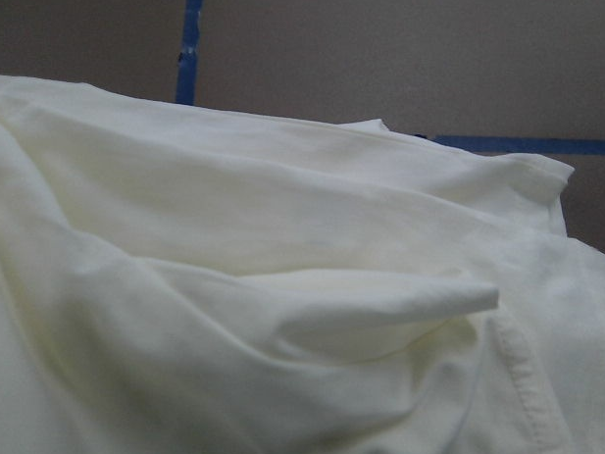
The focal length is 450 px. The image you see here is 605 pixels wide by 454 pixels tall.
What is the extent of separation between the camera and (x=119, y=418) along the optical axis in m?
0.17

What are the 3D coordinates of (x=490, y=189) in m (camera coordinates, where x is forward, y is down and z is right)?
(0.225, -0.019, 0.093)

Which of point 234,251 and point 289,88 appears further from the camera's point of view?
point 289,88

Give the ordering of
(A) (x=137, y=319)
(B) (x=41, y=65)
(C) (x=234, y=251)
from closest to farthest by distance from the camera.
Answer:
(A) (x=137, y=319) → (C) (x=234, y=251) → (B) (x=41, y=65)

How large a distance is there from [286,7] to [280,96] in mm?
73

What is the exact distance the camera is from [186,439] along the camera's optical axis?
0.17 meters

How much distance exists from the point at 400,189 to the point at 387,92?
7.9 centimetres

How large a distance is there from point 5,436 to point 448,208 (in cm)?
19.6

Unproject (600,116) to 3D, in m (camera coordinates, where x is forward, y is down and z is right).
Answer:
(0.264, -0.065, 0.175)

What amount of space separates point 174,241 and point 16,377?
0.246ft

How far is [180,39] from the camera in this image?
0.27 m

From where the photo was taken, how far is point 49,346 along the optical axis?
0.544 ft

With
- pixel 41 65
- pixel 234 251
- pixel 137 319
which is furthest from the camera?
pixel 41 65

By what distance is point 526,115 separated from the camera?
260 millimetres

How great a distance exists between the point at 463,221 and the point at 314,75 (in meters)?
0.12

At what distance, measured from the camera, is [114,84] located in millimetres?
246

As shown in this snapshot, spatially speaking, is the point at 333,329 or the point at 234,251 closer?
the point at 333,329

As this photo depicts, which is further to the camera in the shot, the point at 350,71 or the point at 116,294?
the point at 350,71

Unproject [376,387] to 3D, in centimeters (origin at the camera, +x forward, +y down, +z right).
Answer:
(17.9, 6.3, 2.9)

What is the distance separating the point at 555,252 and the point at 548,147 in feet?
0.24

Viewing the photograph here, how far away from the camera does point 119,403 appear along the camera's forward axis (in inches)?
6.49

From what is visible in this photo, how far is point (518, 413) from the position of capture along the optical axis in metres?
0.18

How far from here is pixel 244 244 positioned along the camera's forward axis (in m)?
0.20
